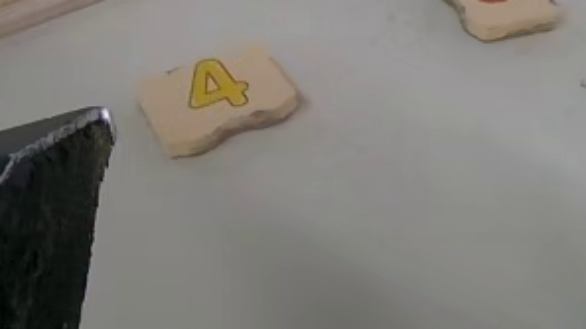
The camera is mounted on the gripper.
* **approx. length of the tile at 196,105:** 3.7 centimetres.
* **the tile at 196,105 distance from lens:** 19.2 centimetres.
